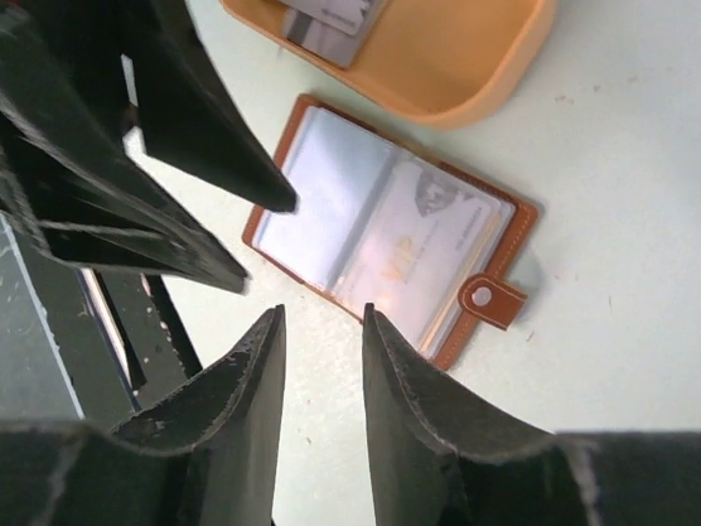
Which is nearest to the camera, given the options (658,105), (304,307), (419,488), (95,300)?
(419,488)

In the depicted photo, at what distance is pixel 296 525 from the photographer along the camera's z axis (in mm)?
352

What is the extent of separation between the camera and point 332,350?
13.16 inches

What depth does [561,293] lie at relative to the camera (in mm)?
274

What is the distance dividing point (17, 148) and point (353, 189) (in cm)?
17.9

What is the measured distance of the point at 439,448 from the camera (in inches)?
2.43

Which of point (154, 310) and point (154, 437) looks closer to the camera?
point (154, 437)

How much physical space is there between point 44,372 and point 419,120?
391mm

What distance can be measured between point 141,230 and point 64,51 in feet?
0.216

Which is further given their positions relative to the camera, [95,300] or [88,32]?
[95,300]

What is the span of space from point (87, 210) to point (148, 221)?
25mm

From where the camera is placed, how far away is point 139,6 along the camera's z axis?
191mm

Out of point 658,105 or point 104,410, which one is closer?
point 658,105

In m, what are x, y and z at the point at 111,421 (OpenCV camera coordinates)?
(-0.189, 0.125, 0.420)

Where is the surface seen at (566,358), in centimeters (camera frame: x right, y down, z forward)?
(10.7, 4.8, 27.4)

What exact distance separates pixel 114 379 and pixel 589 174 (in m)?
0.360

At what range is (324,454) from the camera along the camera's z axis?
1.116 ft

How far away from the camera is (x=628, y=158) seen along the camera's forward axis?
25.9cm

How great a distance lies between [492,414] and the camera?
0.266 feet

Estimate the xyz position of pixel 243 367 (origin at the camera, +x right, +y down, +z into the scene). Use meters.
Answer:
(-0.020, 0.019, 0.100)

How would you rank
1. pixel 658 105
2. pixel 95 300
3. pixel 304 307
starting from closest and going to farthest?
pixel 658 105 < pixel 304 307 < pixel 95 300

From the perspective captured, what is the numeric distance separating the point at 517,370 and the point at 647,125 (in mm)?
133

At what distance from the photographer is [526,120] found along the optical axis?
27.8 centimetres
